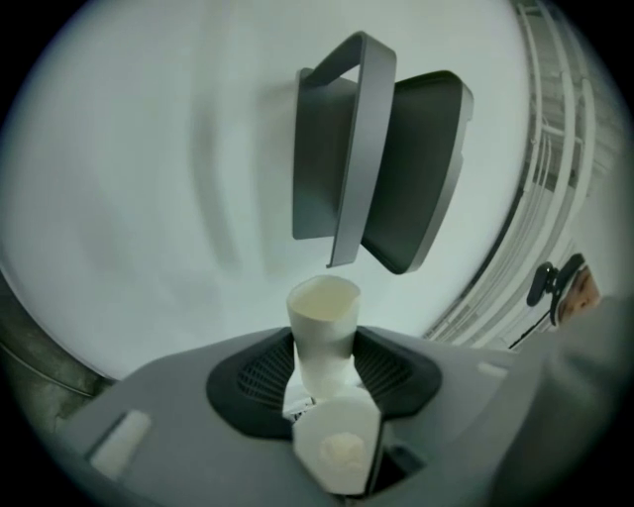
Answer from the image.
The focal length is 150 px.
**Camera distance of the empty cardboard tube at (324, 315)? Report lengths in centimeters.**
8.5 centimeters.

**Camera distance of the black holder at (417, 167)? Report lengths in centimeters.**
9.1 centimeters.

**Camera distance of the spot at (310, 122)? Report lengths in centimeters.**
10.1 centimeters.

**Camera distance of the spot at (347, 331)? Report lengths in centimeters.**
9.1 centimeters.

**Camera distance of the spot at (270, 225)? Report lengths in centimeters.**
14.0 centimeters.

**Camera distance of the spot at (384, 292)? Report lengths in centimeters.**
24.2 centimeters.

